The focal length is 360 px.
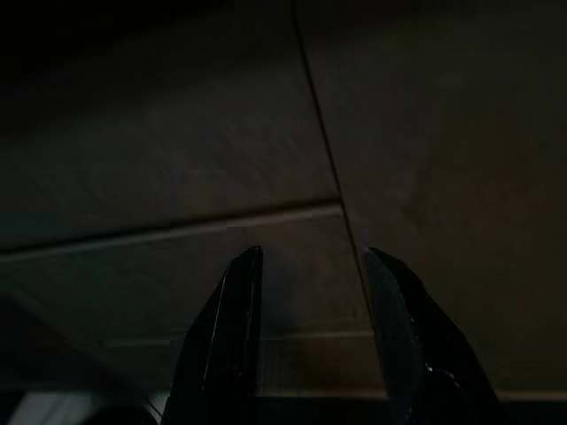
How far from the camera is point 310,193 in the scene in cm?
34.4

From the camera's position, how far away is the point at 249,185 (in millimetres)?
344

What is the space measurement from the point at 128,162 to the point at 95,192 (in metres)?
0.068

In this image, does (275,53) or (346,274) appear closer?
(275,53)

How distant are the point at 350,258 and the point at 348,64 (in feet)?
0.744

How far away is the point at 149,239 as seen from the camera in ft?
1.379

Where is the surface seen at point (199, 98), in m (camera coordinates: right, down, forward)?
(-0.067, -0.085, 0.283)

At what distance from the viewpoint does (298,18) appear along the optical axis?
23.4cm

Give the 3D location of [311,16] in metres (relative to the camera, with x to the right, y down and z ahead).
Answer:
(0.018, -0.123, 0.232)

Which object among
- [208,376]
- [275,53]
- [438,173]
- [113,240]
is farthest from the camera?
[113,240]

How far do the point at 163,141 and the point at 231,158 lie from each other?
2.44 inches

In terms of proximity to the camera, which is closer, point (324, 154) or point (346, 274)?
point (324, 154)

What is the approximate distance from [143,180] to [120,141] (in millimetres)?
47

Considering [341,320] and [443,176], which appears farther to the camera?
[341,320]

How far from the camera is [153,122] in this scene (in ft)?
0.995

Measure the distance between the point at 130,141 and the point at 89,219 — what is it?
143mm

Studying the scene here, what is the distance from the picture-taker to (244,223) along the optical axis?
0.383 meters

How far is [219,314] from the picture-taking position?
0.248 ft

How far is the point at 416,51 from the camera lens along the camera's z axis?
240mm

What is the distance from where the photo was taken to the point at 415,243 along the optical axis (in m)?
0.382

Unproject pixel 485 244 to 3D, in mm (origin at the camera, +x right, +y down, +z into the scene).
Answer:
(214, 42, 373)

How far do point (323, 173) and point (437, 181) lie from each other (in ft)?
0.335

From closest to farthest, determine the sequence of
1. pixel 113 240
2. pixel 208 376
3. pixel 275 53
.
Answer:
1. pixel 208 376
2. pixel 275 53
3. pixel 113 240
